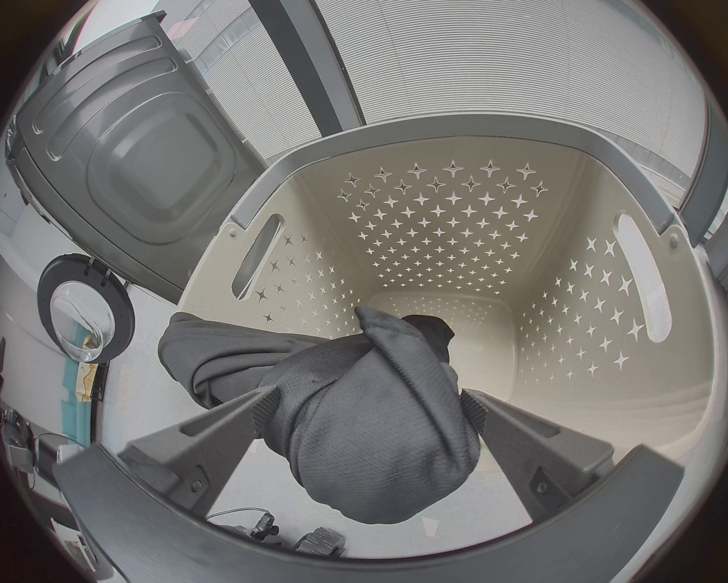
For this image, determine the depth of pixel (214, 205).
The camera is separated from pixel (214, 205) by 32.8 centimeters.
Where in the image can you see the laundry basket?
(455, 128)
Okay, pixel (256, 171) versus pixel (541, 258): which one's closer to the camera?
Looking at pixel (256, 171) and pixel (541, 258), what sits nearer the lens is pixel (541, 258).
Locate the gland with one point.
I can't find the gland in this picture.
